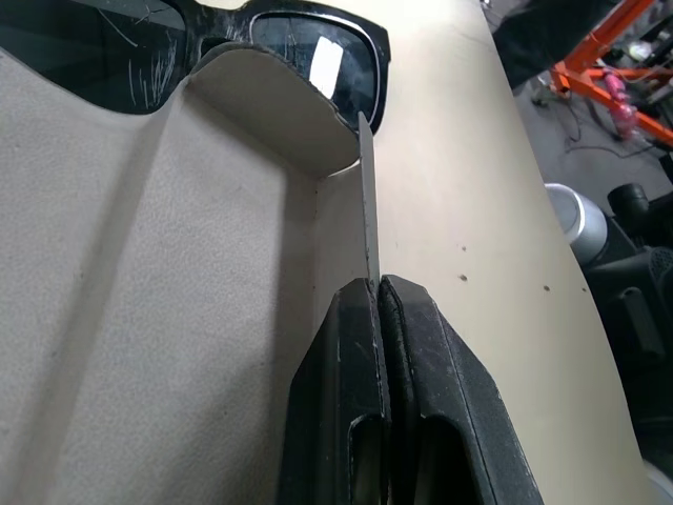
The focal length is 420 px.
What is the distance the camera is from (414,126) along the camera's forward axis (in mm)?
187

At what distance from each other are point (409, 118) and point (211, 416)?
5.99 inches

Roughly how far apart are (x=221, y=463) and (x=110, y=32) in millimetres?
149

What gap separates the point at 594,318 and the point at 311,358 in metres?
0.15

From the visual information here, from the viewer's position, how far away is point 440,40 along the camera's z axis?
239mm

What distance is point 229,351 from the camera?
0.322ft

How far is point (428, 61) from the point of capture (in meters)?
0.22

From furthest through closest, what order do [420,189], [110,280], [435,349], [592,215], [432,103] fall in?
[592,215] → [432,103] → [420,189] → [110,280] → [435,349]

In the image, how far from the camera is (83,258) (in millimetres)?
98

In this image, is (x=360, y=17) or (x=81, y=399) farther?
(x=360, y=17)

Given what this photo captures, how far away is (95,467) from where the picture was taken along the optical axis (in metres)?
0.08

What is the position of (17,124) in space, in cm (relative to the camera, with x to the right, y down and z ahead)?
(-8.7, -3.5, 11.1)

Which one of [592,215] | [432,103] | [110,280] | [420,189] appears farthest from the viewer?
[592,215]

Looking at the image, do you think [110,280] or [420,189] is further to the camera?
[420,189]

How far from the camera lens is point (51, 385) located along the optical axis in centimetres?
8.3

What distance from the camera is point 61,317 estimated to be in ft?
0.30

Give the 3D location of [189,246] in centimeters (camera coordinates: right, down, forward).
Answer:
(-3.8, -0.1, 10.7)

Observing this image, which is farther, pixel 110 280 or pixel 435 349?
pixel 110 280

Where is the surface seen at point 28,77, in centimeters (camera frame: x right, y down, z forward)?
(-9.1, -5.1, 12.0)

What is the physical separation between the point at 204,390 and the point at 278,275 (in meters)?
0.04

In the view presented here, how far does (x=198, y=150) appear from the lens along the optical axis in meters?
0.12

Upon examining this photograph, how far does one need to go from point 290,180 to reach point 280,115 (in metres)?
0.02

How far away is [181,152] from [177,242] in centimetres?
2.9
